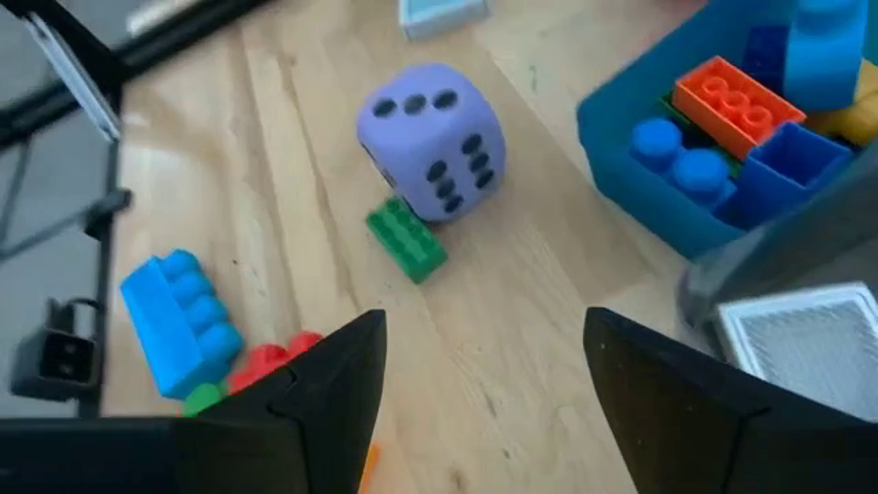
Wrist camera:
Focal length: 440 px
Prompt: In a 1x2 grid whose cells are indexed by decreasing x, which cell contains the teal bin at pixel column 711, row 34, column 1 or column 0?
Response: Column 0

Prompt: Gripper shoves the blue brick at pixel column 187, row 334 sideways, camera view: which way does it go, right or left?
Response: Left

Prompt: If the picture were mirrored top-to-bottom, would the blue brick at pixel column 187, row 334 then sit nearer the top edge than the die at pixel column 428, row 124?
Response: Yes

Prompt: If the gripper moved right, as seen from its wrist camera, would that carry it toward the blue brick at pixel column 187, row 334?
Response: No

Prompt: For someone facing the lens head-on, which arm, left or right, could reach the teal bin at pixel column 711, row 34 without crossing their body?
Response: Left

